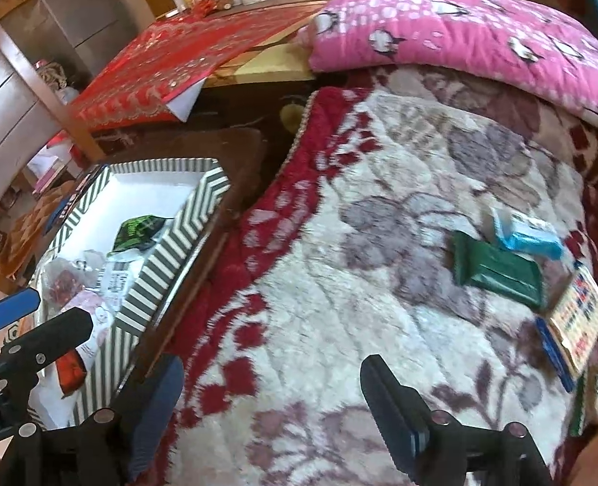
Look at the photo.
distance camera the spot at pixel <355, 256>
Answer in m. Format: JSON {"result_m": 0.222}
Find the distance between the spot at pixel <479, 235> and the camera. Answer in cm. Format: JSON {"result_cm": 22.9}
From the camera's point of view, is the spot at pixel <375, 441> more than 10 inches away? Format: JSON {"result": false}
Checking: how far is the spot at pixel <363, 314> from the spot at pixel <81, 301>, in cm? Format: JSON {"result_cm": 24.2}
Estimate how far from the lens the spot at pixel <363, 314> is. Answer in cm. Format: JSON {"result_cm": 20.4}
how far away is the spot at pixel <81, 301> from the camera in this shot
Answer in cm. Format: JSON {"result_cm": 20.3}
